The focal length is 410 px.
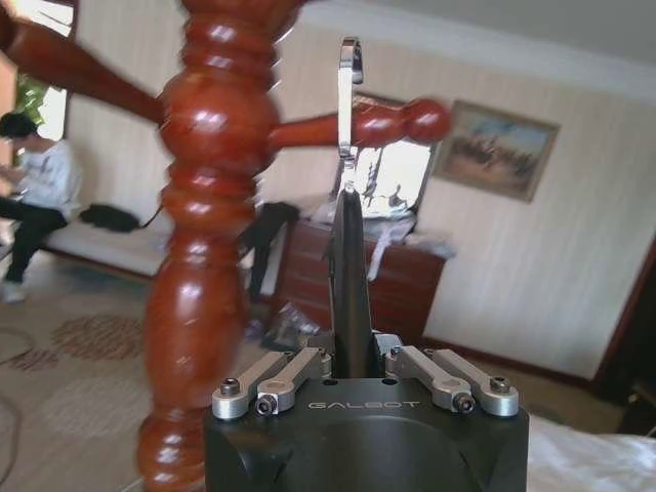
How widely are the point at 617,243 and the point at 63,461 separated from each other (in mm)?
3811

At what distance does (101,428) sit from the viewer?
1.75 m

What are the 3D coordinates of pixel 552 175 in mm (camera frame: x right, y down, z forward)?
(1749, -593, 3148)

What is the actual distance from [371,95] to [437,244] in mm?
1277

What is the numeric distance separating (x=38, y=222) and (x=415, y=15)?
3076mm

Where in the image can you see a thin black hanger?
(350, 255)

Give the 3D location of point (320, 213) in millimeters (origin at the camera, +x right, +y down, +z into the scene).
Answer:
(-70, -277, 2971)

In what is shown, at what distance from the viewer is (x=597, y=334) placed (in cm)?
334.1

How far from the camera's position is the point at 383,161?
3.21 meters

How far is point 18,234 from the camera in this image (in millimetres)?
2685

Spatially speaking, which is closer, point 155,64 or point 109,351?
point 109,351

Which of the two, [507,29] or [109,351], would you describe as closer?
[109,351]

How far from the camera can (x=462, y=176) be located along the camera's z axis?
320.8cm

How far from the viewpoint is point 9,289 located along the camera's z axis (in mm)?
2616

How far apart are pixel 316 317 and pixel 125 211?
6.386 ft

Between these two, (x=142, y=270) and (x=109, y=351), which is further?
(x=142, y=270)

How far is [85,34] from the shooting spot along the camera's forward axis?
3.34 m

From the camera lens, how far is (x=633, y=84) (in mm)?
2962
